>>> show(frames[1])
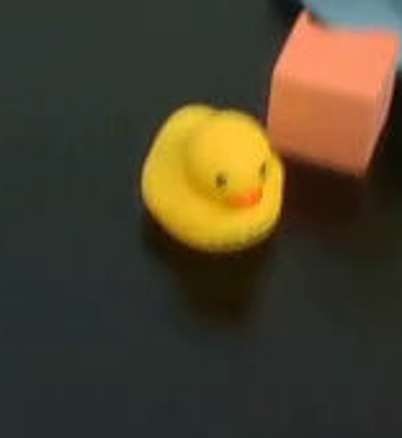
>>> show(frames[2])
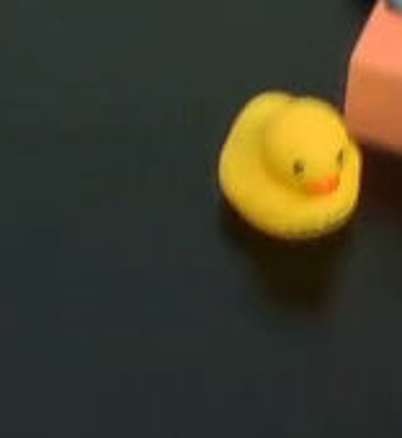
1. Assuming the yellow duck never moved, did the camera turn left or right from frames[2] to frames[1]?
Right
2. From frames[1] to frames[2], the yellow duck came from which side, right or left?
Left
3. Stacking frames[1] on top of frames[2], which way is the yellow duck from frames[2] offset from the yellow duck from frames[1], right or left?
Right
